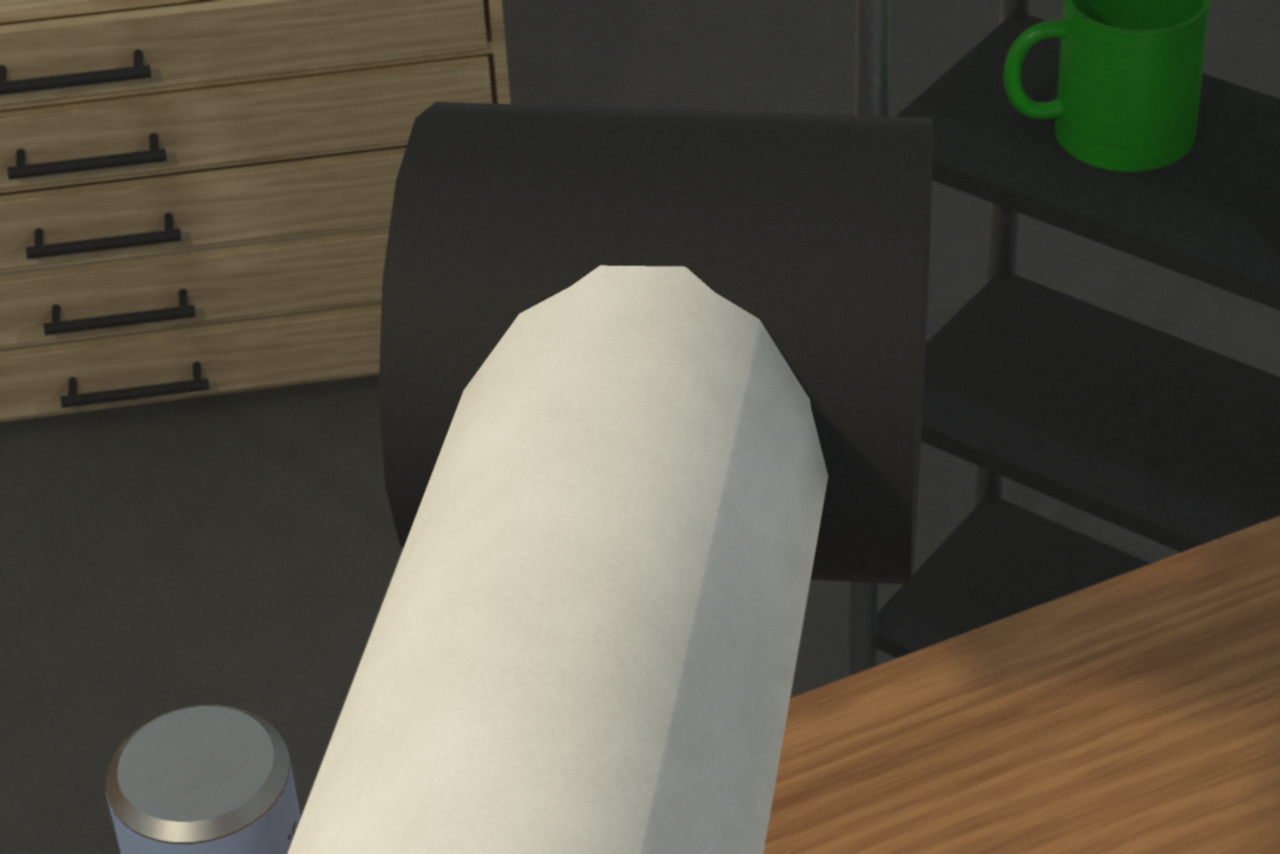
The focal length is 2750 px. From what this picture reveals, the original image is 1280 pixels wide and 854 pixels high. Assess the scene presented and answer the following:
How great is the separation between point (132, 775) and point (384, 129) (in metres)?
1.655

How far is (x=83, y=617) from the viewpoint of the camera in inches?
92.85

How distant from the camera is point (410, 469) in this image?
1.621 ft

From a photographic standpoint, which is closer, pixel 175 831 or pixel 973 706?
pixel 175 831

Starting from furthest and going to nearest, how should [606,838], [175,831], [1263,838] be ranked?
[1263,838], [175,831], [606,838]

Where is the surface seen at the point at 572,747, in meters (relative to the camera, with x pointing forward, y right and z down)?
(0.377, -0.009, 0.044)

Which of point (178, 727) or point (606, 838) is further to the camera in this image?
point (178, 727)

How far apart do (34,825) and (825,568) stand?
177.7 cm

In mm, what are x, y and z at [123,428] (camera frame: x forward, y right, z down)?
(2547, -478, 1)

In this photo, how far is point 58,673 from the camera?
230.9 cm

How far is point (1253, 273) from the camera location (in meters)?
1.591

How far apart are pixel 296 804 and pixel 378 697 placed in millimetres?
420

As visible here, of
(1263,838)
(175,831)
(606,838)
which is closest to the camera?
(606,838)

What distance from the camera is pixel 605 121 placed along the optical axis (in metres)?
0.507

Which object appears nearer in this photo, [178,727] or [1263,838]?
[178,727]

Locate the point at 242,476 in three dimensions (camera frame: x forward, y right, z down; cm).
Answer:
(248.9, -35.9, 4.5)

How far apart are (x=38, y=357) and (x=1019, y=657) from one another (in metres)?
1.663

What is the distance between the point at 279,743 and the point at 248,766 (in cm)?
1.3

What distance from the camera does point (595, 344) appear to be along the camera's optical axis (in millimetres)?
461

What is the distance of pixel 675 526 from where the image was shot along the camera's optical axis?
0.424 metres

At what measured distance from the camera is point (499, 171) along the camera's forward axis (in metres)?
0.494

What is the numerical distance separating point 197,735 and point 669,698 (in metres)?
0.432

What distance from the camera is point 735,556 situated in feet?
1.407
